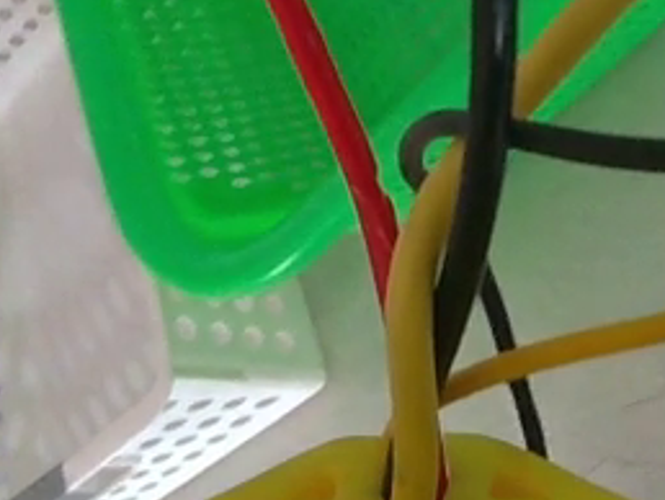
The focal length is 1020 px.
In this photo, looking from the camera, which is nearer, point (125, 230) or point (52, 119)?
point (125, 230)

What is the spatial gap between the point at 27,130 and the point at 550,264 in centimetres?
35.5

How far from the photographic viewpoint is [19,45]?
568 millimetres

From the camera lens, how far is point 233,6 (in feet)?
1.386

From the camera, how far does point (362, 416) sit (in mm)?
380

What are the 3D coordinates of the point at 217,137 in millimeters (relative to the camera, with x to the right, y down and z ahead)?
(-41, -41, 368)

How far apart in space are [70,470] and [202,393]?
0.051m

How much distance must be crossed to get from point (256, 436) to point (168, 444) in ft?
0.158

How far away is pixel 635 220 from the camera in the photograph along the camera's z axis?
31.3cm

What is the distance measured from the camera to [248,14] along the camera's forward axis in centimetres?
42.5

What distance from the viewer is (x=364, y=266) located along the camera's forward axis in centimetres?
39.0

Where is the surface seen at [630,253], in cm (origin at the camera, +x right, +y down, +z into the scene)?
(9.3, 0.1, 31.2)

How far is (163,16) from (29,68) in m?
0.214

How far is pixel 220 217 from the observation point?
333 mm

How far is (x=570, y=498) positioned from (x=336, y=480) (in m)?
0.019

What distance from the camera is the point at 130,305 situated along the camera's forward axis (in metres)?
0.485

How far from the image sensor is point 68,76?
1.830ft

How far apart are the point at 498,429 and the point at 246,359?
0.294 feet

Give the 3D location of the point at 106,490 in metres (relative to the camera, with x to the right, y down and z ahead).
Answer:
(-0.079, 0.084, 0.379)
